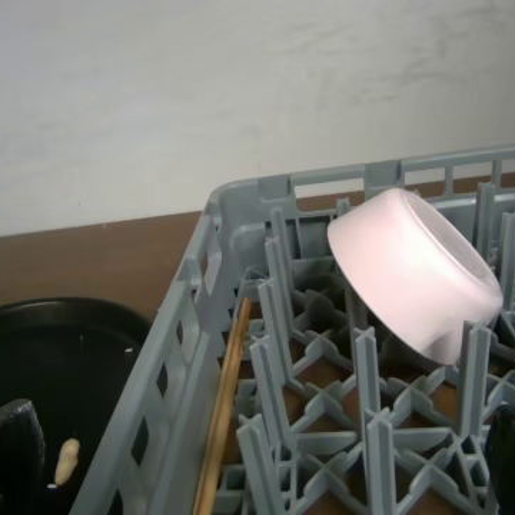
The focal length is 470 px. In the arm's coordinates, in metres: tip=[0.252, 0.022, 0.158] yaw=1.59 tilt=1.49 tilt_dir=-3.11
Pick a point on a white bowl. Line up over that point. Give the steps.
White bowl: pixel (419, 273)
Going straight down, the gripper lands: below the image
Error right in the image ~ 0.077 m
Error up in the image ~ 0.154 m
Image right, in the arm's axes = (cos(yaw), sin(yaw)) = (cos(1.59), sin(1.59)) = (-0.019, 1.000)
Image up, in the arm's axes = (-sin(yaw), cos(yaw)) = (-1.000, -0.019)
Move = error right * image right + error up * image up = 0.077 * (-0.019, 1.000) + 0.154 * (-1.000, -0.019) = (-0.155, 0.074) m
Goal = tip + move = (0.252, 0.022) + (-0.155, 0.074) = (0.097, 0.096) m
Length of the move = sqrt((-0.155)**2 + 0.074**2) = 0.172 m
Lined up to begin with (within 0.02 m)? 0.172 >= 0.02, so no
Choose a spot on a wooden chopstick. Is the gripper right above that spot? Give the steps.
Wooden chopstick: pixel (222, 415)
Going straight down, the gripper lands: below the image
Error right in the image ~ -0.048 m
Error up in the image ~ 0.136 m
Image right, in the arm's axes = (cos(yaw), sin(yaw)) = (cos(1.59), sin(1.59)) = (-0.019, 1.000)
Image up, in the arm's axes = (-sin(yaw), cos(yaw)) = (-1.000, -0.019)
Move = error right * image right + error up * image up = -0.048 * (-0.019, 1.000) + 0.136 * (-1.000, -0.019) = (-0.135, -0.051) m
Goal = tip + move = (0.252, 0.022) + (-0.135, -0.051) = (0.117, -0.029) m
Length of the move = sqrt((-0.135)**2 + (-0.051)**2) = 0.144 m
Lined up (within 0.02 m)? 0.144 >= 0.02, so no
